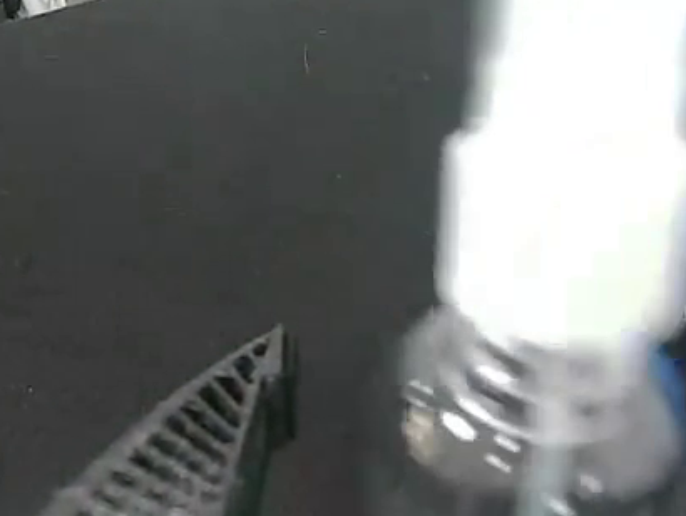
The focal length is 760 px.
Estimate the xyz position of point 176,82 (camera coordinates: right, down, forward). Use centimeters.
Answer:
(-6.7, -7.1, 30.8)

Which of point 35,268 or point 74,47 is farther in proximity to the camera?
point 74,47

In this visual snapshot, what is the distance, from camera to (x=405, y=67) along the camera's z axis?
0.313 meters

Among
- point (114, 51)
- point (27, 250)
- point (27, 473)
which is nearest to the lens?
point (27, 473)

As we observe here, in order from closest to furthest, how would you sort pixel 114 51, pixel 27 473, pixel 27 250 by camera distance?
pixel 27 473, pixel 27 250, pixel 114 51

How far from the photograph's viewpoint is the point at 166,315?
0.736 feet

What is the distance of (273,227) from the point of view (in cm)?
24.9

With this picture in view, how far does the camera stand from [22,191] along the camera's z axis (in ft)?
0.873

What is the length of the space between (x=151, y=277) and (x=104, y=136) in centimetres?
7.7

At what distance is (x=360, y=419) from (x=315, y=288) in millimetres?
47

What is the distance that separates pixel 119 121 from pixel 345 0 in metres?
0.127

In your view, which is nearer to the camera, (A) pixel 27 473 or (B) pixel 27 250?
(A) pixel 27 473

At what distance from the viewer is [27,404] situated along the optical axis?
20.6cm

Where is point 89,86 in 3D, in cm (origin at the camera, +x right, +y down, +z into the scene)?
(-10.1, -6.9, 30.6)

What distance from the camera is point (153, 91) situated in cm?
30.3

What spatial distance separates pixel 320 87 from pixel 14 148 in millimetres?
117

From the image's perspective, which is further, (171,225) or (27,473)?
(171,225)

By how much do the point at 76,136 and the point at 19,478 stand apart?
0.456 feet

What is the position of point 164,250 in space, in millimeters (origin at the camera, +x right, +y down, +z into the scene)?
(-56, -2, 242)

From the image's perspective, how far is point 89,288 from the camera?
234mm

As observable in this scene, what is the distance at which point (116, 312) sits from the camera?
22.7 cm

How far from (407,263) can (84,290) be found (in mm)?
99

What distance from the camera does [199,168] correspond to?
0.270 meters
